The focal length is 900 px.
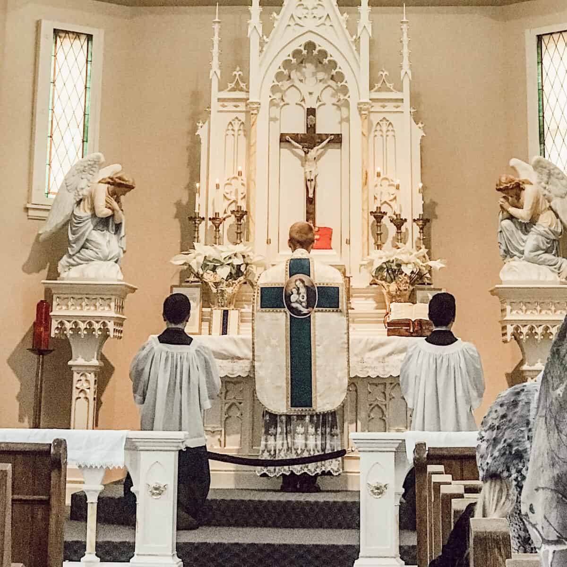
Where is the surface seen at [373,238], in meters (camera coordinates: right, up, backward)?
(0.97, 0.48, -9.64)

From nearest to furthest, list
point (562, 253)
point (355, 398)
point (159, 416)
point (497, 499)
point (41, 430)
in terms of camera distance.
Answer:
point (497, 499), point (41, 430), point (159, 416), point (355, 398), point (562, 253)

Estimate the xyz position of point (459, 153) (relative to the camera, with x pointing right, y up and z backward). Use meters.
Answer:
(2.06, 1.52, -10.53)

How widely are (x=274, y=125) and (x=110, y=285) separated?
268cm

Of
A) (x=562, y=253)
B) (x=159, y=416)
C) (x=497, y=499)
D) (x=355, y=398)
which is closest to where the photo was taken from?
(x=497, y=499)

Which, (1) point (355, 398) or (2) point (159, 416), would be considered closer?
(2) point (159, 416)

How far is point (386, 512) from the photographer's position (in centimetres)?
491

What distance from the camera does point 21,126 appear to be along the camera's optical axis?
32.6ft

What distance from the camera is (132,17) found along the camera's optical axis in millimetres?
10914

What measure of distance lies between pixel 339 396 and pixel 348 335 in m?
0.49

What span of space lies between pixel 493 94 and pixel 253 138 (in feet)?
9.81

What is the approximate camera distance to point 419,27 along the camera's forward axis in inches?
426

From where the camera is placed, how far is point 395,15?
1083 cm

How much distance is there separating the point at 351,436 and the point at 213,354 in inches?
103

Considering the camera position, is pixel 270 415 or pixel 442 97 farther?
pixel 442 97

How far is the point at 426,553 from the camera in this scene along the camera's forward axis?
4.23 meters

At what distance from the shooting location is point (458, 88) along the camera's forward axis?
10648 millimetres

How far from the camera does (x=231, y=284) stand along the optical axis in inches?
342

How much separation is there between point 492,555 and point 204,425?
5763mm

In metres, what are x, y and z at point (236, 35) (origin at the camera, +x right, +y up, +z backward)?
(-0.56, 2.97, -10.78)

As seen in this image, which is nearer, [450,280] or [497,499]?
[497,499]

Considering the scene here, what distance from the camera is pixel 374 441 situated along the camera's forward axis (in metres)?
4.95

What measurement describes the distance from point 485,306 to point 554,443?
9.26 meters
